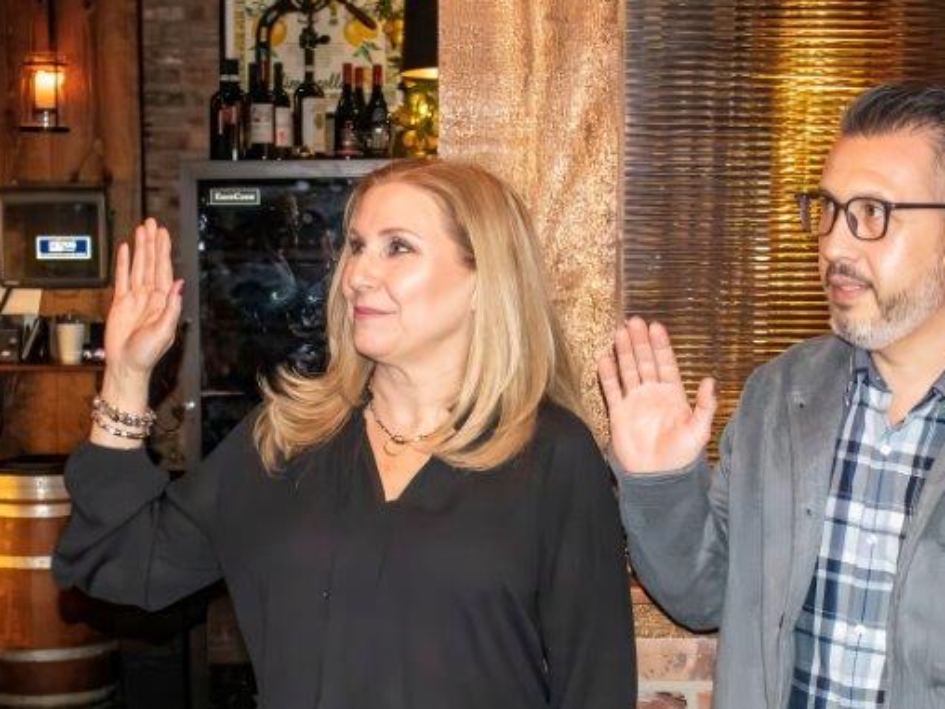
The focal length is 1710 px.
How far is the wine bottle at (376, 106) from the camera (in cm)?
685.5
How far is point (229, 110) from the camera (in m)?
6.883
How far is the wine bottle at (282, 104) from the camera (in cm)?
685.5
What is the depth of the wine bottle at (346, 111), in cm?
691.0
